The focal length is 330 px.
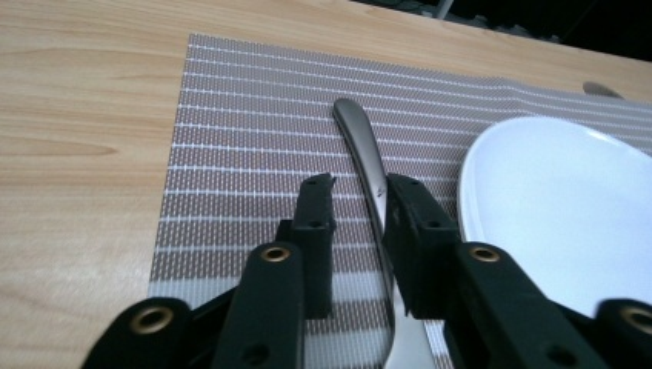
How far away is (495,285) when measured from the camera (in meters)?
0.061

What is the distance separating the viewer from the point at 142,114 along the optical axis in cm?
15.6

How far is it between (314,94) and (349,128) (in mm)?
35

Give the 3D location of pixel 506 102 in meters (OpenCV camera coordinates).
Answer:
(0.134, -0.062, 0.248)

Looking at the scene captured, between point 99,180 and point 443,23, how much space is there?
296mm

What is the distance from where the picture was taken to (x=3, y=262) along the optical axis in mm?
108

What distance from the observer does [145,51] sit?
0.593 ft

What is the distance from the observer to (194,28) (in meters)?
0.203

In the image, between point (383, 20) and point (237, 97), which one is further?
point (383, 20)

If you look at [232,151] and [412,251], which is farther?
[232,151]

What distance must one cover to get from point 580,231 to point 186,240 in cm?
20.2

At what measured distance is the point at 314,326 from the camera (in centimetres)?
12.1

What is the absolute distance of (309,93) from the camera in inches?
7.70

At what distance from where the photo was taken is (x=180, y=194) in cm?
13.7

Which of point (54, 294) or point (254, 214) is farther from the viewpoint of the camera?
point (254, 214)

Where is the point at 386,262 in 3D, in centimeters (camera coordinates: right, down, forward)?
(2.6, 3.3, 14.3)

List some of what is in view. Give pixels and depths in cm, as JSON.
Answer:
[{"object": "white plate", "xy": [568, 200], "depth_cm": 19.5}, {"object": "striped placemat", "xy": [254, 122], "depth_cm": 17.1}, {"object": "knife", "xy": [368, 165], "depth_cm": 16.6}]

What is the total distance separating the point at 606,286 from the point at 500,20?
2302 millimetres
